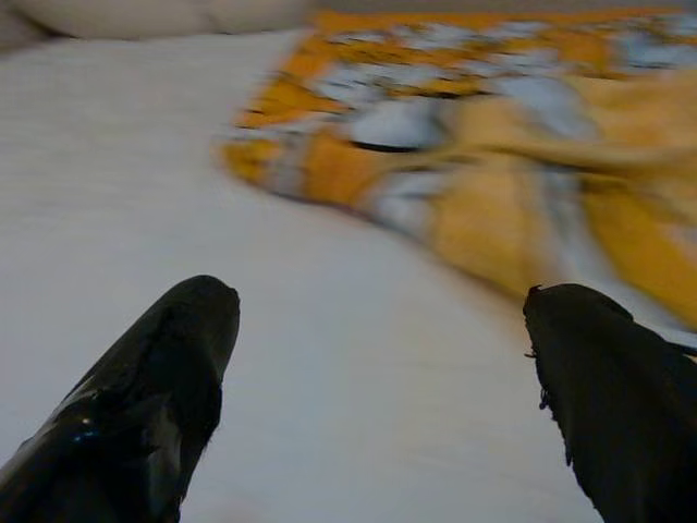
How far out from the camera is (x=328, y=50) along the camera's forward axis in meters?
0.86

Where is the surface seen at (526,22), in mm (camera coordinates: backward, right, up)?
(-997, 410, 542)

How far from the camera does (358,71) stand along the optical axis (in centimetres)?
73.8

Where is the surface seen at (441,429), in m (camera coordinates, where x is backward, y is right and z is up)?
(-0.239, 0.051, -0.093)

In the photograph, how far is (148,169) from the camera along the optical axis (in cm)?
51.2

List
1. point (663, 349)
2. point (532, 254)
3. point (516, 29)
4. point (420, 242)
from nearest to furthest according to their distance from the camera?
point (663, 349) → point (532, 254) → point (420, 242) → point (516, 29)

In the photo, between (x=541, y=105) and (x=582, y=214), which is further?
(x=541, y=105)

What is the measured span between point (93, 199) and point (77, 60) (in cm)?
67.8

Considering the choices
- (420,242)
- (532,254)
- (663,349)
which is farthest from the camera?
(420,242)

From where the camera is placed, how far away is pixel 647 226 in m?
0.31

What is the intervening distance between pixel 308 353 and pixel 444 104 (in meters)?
0.24

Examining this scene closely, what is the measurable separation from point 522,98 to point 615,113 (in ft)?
0.44

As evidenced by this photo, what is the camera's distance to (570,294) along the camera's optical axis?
9.3cm

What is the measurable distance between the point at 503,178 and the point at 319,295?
158 mm

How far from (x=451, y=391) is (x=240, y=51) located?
897 mm

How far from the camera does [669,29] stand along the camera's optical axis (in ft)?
2.87

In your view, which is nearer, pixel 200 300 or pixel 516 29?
pixel 200 300

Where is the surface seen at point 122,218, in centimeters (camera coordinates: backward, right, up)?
(-43.0, -22.1, 4.0)

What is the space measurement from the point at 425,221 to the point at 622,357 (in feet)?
0.94

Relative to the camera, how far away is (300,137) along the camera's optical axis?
1.529 ft

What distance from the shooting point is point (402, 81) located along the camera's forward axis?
26.67 inches

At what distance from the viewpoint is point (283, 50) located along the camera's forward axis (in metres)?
0.92
